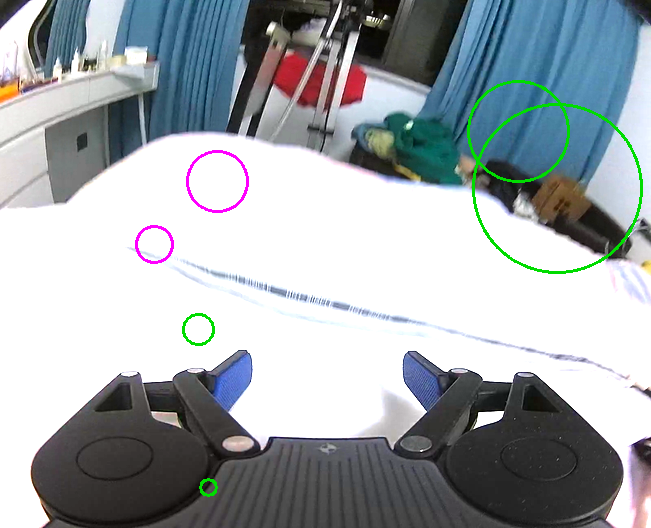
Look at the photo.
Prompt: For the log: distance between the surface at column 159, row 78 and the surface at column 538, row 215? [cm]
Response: As the crow flies, the surface at column 159, row 78 to the surface at column 538, row 215 is 244.3 centimetres.

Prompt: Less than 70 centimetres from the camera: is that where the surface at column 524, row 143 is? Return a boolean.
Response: False

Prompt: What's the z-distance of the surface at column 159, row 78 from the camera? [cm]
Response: The surface at column 159, row 78 lies at roughly 128.9 centimetres from the camera.

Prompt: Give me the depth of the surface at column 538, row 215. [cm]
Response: The depth of the surface at column 538, row 215 is 154.3 centimetres.

